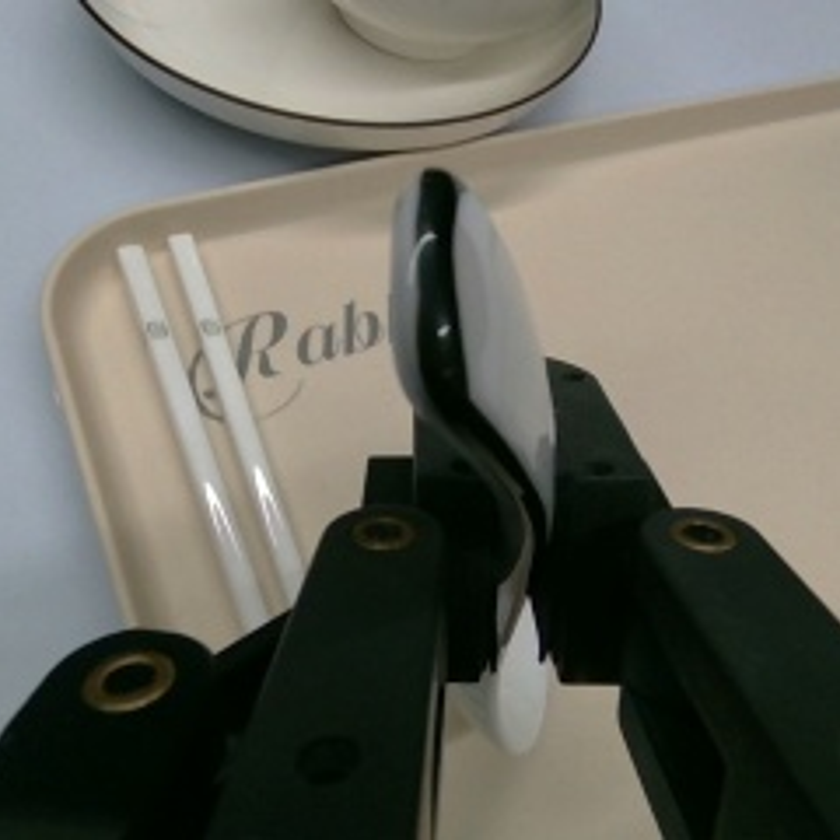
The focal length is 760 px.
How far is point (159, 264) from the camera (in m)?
0.209
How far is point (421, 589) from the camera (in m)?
0.069
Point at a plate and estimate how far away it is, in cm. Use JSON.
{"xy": [264, 61], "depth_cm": 25.6}
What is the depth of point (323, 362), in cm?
20.5
